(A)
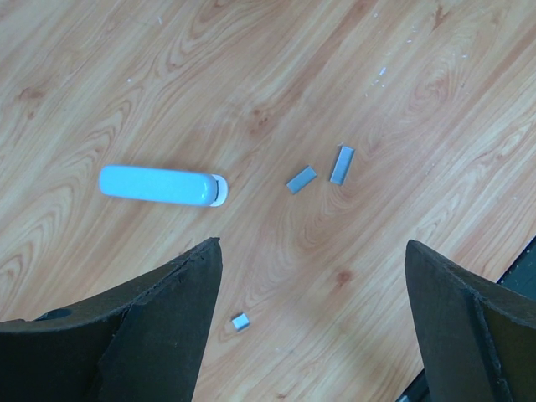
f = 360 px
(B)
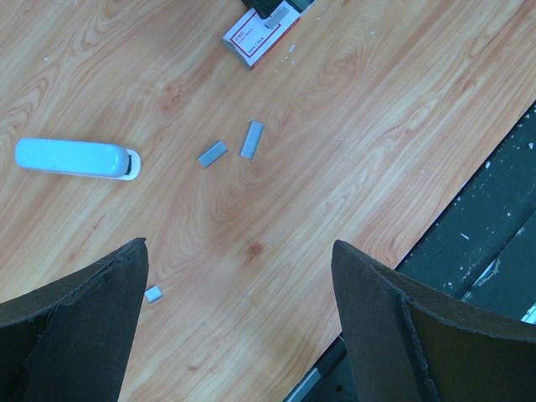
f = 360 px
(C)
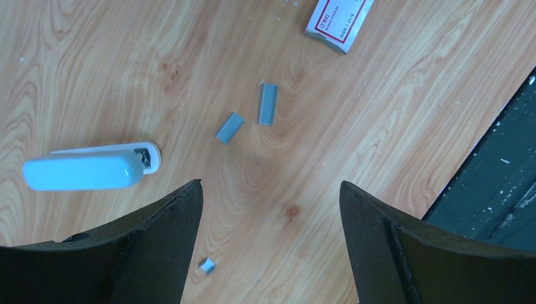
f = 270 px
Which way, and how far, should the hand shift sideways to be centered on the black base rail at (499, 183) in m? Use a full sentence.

Lining my fingers up with the black base rail at (499, 183) takes a sideways move of 0.213 m to the right.

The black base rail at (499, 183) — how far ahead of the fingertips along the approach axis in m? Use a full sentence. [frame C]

Ignoring sideways offset, the black base rail at (499, 183) is ahead of the fingertips along the gripper's axis by 0.058 m.

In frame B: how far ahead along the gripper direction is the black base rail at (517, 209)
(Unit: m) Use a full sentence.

The gripper's remaining advance to be level with the black base rail at (517, 209) is 0.130 m.

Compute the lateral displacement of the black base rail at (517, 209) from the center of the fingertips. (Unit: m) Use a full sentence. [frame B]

Seen from the wrist camera, the black base rail at (517, 209) is offset from the fingertips by 0.261 m to the right.

